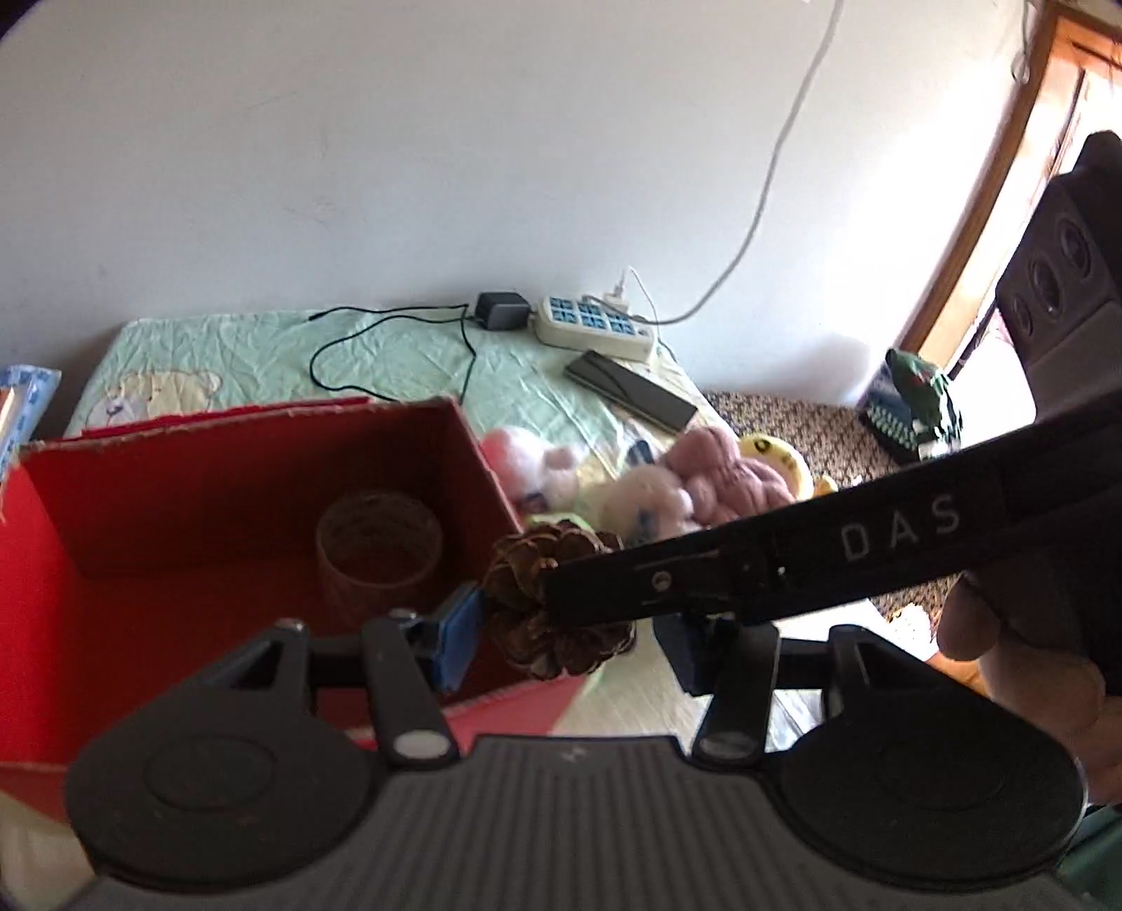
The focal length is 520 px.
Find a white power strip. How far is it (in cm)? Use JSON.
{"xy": [609, 340], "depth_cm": 65.9}
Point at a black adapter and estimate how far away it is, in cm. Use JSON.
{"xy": [500, 311], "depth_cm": 62.9}
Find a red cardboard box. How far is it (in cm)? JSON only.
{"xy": [149, 549], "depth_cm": 24.9}
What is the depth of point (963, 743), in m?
0.049
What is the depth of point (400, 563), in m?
0.334
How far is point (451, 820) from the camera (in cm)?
4.6
